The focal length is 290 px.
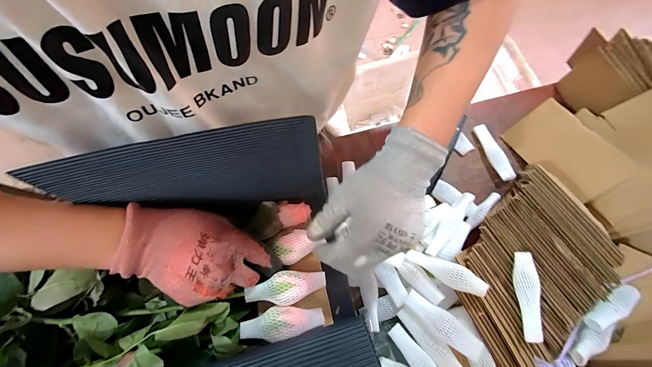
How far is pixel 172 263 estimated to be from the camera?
24.6 centimetres

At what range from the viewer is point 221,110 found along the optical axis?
0.225 m

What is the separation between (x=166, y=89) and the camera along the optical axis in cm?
18.3

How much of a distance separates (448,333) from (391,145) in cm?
22.8

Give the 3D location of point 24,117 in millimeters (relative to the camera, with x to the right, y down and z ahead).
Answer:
(-184, -40, 176)

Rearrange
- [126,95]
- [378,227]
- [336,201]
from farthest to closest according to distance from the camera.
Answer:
1. [336,201]
2. [378,227]
3. [126,95]

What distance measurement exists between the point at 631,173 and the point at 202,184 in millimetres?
493

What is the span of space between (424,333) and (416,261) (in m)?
0.079

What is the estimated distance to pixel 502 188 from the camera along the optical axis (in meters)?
0.431

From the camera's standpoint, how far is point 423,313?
333 mm

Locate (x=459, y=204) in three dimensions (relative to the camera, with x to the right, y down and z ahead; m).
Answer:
(0.170, 0.027, 0.368)

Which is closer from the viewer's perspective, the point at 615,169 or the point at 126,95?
the point at 126,95

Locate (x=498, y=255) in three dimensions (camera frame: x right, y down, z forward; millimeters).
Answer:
(204, 86, 342)

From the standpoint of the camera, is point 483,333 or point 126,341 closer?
point 126,341

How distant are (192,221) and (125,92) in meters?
0.119

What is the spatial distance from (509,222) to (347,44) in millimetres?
284

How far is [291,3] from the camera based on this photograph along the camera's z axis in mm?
170

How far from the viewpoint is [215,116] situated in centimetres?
22.6

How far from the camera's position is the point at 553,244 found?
33.7 centimetres

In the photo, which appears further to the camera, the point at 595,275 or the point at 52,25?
the point at 595,275

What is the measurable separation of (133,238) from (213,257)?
0.064 m

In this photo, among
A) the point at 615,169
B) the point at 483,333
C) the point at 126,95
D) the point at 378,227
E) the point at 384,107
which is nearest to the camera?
the point at 126,95

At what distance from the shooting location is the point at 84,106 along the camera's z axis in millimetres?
186
